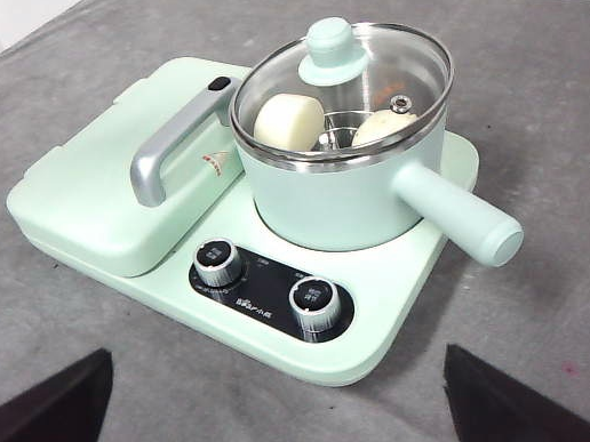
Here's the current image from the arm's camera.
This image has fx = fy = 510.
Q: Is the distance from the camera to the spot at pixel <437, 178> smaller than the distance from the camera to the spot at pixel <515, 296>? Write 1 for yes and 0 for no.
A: 1
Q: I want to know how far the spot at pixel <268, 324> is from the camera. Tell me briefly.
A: I'd estimate 34.7 cm.
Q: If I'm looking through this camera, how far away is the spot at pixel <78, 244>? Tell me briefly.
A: 39.8 cm.
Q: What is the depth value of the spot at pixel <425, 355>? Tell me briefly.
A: Its depth is about 37.5 cm.
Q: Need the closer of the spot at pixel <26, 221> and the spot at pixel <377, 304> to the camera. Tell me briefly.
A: That's the spot at pixel <377, 304>.
